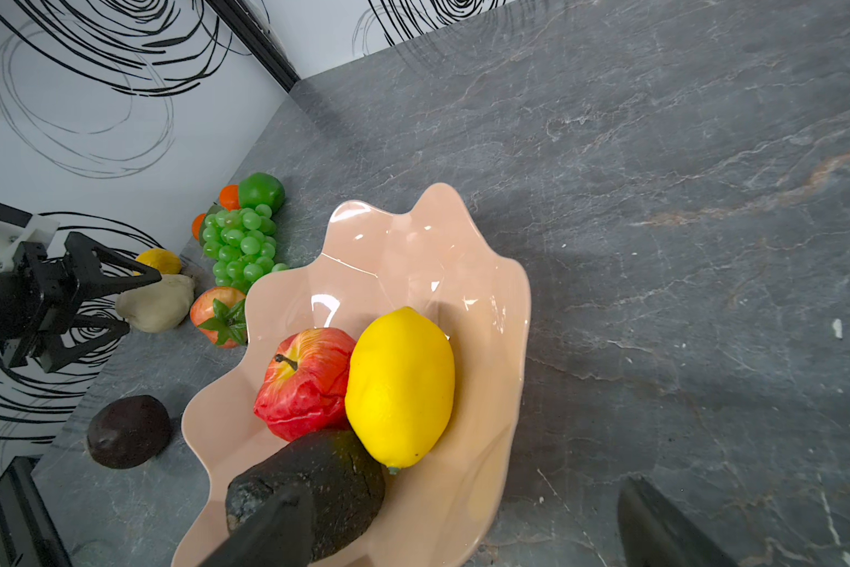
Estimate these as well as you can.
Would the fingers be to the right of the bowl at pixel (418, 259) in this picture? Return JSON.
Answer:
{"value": true}
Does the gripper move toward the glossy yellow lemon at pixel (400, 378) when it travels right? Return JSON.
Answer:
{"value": false}
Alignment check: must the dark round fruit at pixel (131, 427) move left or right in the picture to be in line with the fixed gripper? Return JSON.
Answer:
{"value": "right"}
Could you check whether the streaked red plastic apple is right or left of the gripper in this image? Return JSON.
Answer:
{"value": "left"}
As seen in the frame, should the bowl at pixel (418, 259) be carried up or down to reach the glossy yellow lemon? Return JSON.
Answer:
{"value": "down"}
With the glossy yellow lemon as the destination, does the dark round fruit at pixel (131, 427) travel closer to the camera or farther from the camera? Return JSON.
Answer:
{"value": "closer"}
